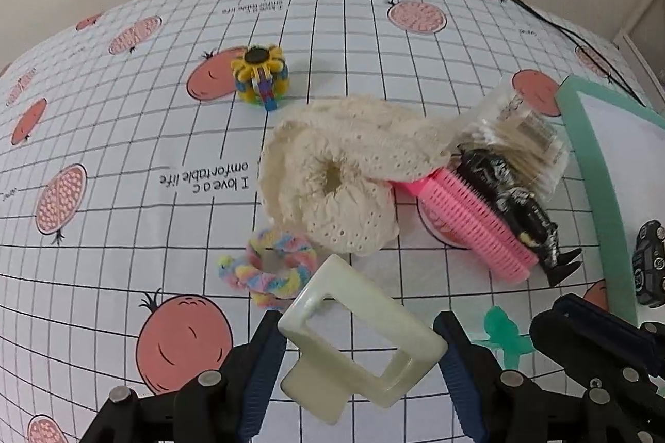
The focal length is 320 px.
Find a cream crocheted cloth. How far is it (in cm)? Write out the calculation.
Location: (348, 171)
Endpoints: (323, 245), (376, 98)
Apparent size = √((376 − 323)² + (245 − 98)²) = 156 px
Real size ≈ 7.8 cm
Depth = focal length × real size ÷ apparent size = 320 × 7.8 ÷ 156 = 16.0 cm
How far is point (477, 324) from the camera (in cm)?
17.8
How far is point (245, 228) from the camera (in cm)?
18.6
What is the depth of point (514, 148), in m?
0.185
